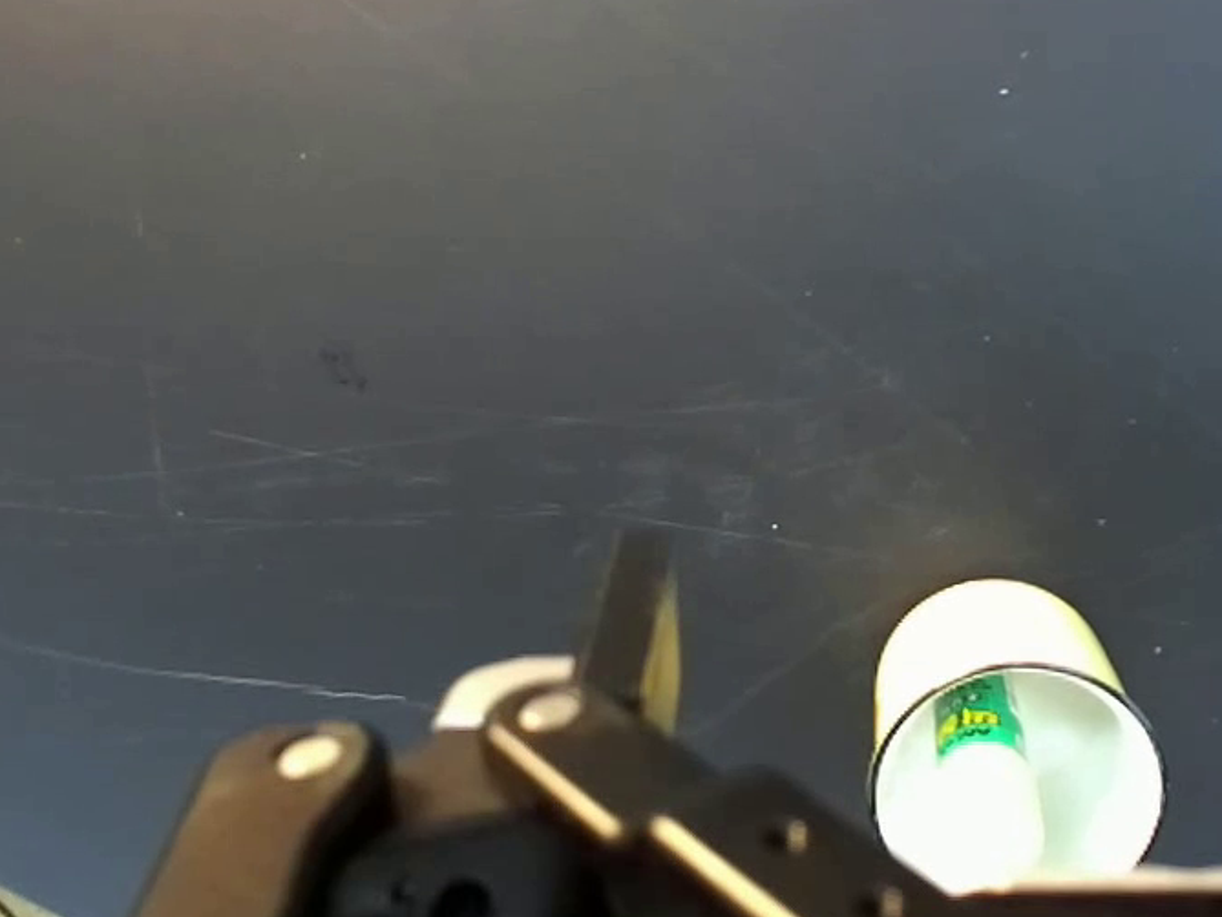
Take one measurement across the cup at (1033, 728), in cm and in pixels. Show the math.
Real span ≈ 8.5 cm
Opposite edges: (876, 744), (1143, 717)
Span in the image = √((1143 − 876)² + (744 − 717)²) = 268 px
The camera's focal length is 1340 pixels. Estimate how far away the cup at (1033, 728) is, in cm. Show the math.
Depth = focal length × real span ÷ span in the image = 1340 × 8.5 ÷ 268 = 42.5 cm
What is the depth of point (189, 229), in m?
0.47
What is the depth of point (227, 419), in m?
0.49
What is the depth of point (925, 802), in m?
0.44
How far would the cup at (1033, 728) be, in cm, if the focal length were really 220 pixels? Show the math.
Depth = focal length × real span ÷ span in the image = 220 × 8.5 ÷ 268 = 7.0 cm
